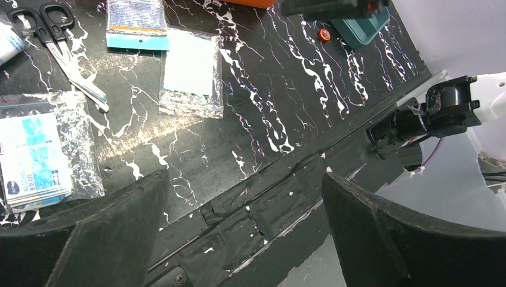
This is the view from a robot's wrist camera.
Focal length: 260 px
gripper advance to level with the plastic bag @ <190, 89>: 8.3 in.
gripper lateral delta to the plastic bag @ <190, 89>: Left 3.1 in.
